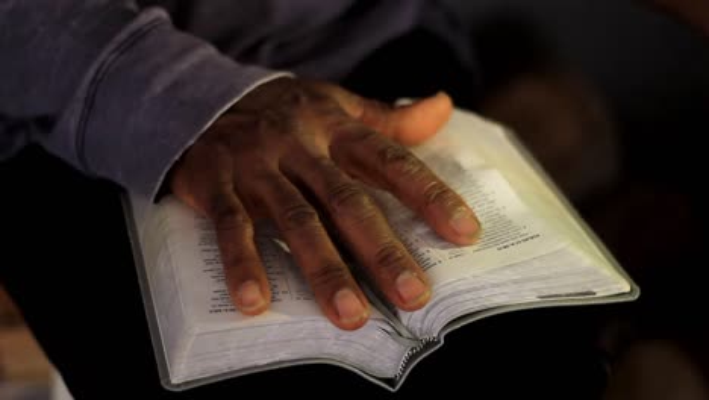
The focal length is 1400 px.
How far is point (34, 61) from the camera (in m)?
0.827
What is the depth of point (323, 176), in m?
0.791
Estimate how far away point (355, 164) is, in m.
0.820
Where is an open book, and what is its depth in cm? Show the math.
Pixel: (393, 338)
Endpoints: (152, 320), (588, 234)
Apparent size = √((588 - 152)² + (320 - 234)²) = 444 px
Actual size ≈ 24.0 cm
Distance from the camera = focal length × actual size / apparent size = 1400 × 24.0 / 444 = 75.7 cm
